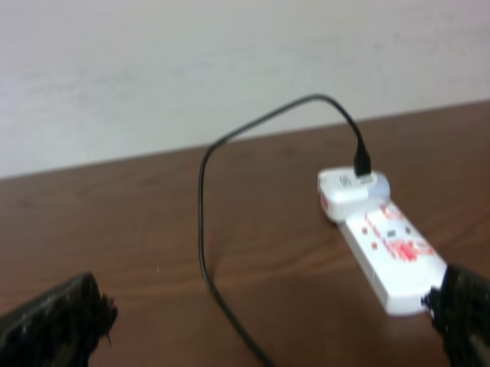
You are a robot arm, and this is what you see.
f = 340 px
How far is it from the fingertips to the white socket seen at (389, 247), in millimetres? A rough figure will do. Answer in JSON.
{"result_mm": 242}
